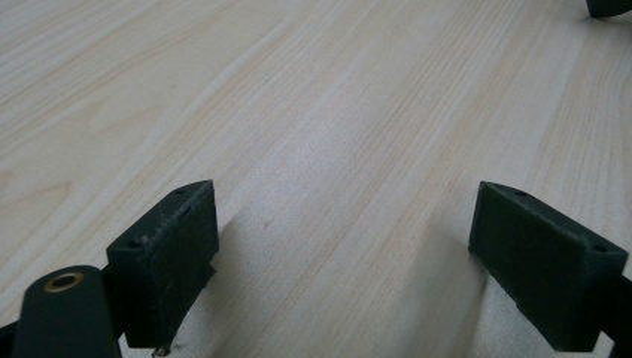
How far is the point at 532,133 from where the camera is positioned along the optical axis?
4.99 inches

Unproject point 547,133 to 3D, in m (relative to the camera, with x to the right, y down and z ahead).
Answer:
(0.092, -0.018, 0.127)

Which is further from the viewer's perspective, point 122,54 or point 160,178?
point 122,54

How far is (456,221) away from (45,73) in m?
0.177

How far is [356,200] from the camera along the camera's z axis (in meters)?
0.112

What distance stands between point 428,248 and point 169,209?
78mm

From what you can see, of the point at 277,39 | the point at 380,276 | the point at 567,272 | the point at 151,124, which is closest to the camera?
the point at 567,272

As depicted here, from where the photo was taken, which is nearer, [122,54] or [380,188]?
[380,188]

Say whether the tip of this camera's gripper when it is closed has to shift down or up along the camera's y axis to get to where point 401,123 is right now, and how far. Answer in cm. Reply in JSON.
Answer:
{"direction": "up", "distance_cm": 3.0}

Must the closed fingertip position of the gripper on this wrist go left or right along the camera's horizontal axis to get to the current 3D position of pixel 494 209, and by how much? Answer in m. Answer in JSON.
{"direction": "right", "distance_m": 0.036}

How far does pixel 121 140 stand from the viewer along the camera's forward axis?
12.2 cm

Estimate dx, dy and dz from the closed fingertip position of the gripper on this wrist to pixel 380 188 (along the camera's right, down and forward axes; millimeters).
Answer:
(13, -4, 1)

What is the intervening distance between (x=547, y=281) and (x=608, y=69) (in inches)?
5.25

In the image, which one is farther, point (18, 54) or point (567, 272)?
point (18, 54)

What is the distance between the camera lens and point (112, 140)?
0.401 ft

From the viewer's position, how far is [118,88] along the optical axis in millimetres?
135

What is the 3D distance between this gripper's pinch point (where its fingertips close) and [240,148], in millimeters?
43

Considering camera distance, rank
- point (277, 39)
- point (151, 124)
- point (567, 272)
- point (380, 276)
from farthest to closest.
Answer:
point (277, 39)
point (151, 124)
point (380, 276)
point (567, 272)

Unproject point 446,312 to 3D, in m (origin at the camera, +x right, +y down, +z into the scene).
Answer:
(0.038, 0.039, 0.095)

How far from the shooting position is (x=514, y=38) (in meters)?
0.154

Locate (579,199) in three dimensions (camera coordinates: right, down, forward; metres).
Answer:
(0.093, 0.007, 0.113)

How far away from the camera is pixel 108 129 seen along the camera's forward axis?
4.91 inches

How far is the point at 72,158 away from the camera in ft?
0.388

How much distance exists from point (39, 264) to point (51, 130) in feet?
0.177

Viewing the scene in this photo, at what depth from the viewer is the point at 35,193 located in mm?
111

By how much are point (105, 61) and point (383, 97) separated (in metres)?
0.123

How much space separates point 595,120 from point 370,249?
0.361 ft
